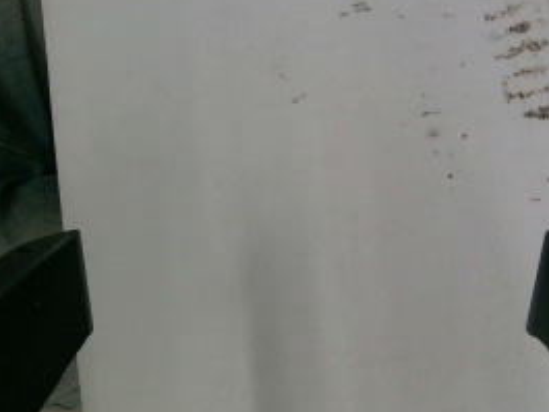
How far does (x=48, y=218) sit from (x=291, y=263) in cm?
21.2

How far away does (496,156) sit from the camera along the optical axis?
21.9 cm

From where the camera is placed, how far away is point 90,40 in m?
0.231

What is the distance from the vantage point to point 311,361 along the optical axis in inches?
7.95

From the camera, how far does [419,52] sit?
0.750 feet

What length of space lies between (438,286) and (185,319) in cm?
11.7

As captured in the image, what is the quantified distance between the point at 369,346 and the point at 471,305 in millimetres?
51

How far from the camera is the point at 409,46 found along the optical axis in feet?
0.752

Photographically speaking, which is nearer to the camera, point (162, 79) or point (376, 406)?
point (376, 406)

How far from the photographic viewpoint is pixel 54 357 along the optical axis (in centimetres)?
7.9

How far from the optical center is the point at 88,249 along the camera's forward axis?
212mm

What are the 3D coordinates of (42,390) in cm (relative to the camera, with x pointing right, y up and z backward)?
(-4.0, -3.2, -7.6)

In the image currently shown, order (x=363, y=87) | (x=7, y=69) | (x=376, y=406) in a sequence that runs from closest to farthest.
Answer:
1. (x=376, y=406)
2. (x=363, y=87)
3. (x=7, y=69)

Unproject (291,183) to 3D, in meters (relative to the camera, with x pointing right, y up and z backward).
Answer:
(0.008, 0.011, -0.217)

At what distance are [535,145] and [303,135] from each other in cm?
11.2

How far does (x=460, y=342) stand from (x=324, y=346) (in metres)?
0.062

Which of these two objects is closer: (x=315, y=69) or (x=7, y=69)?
(x=315, y=69)

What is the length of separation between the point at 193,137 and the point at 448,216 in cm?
12.8

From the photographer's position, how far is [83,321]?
8.9 cm

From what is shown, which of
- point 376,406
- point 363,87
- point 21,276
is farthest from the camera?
point 363,87

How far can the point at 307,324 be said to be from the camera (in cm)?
20.5

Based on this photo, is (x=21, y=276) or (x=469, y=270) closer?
(x=21, y=276)

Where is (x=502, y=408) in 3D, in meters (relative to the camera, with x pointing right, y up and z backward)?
(0.101, -0.090, -0.198)
